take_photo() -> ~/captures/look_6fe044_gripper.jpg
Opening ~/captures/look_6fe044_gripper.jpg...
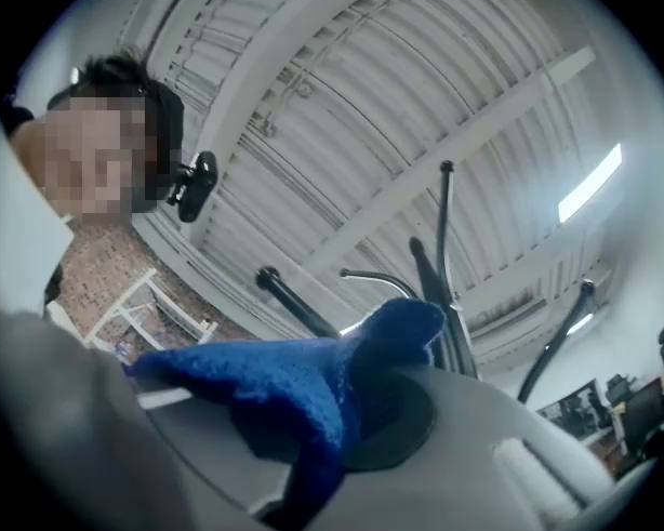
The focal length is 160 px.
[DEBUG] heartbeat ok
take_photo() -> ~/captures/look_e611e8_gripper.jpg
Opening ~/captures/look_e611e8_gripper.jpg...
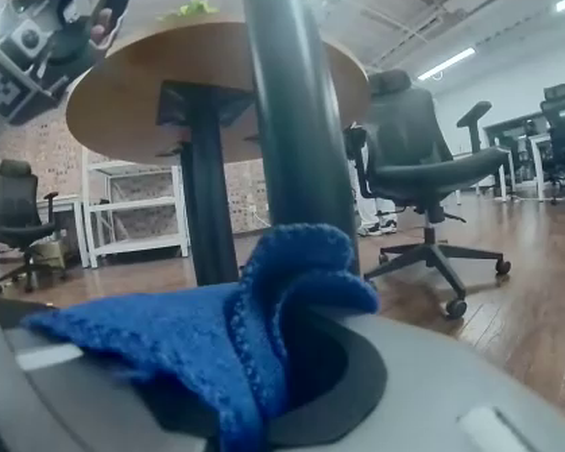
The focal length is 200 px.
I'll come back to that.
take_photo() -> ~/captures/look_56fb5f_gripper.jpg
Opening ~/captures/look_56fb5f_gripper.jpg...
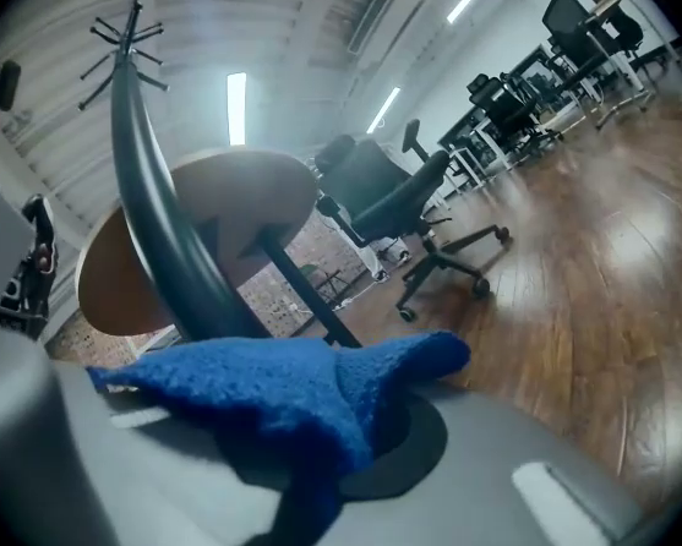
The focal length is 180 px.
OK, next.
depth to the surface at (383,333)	3 feet
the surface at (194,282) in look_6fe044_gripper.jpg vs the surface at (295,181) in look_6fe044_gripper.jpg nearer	The surface at (295,181) in look_6fe044_gripper.jpg
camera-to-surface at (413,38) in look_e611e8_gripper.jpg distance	7 feet
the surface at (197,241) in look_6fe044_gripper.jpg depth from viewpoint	7 feet
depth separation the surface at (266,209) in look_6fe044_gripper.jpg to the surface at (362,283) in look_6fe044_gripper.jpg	1 foot
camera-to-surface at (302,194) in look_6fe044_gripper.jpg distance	5 feet
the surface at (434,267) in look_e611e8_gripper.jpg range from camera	3 feet
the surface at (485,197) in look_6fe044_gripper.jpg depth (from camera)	4 feet
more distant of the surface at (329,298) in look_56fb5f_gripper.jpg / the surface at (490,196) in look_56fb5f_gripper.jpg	The surface at (329,298) in look_56fb5f_gripper.jpg
